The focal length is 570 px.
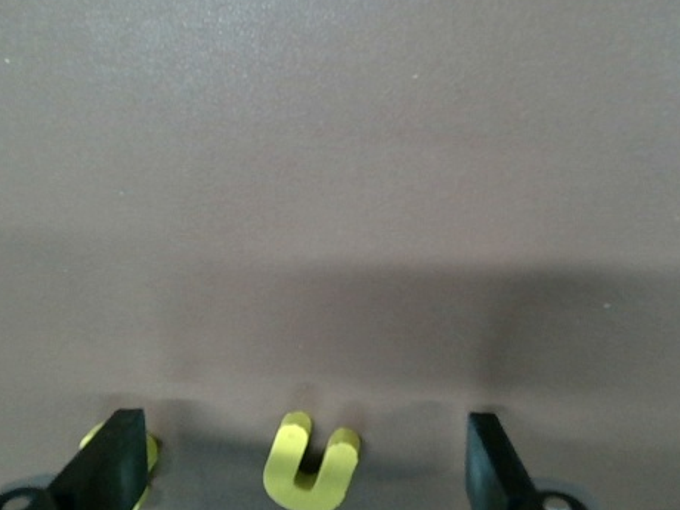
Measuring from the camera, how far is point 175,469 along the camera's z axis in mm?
170

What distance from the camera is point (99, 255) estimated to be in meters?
0.161

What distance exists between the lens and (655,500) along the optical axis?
0.525 feet

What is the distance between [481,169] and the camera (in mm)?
148

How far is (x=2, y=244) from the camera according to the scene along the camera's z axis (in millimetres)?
163

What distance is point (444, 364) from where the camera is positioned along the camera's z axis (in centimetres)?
15.8

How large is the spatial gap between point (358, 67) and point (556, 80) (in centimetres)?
5.1

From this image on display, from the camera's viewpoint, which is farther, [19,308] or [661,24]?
[19,308]

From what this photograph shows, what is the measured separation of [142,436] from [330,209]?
0.076 meters

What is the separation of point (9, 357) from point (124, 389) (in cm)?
3.5

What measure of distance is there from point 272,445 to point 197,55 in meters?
0.107

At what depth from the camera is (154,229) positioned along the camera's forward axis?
158 millimetres

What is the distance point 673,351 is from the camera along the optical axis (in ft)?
0.499

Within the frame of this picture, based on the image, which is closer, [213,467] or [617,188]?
[617,188]

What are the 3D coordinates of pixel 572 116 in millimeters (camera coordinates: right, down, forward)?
(60, -36, 144)

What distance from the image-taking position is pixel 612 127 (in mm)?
143

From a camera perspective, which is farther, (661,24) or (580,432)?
(580,432)

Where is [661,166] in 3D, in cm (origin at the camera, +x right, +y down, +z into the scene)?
(8.3, -2.3, 14.4)

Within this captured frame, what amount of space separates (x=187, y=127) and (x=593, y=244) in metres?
0.112

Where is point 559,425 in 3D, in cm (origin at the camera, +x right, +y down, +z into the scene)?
(6.0, 4.7, 15.9)
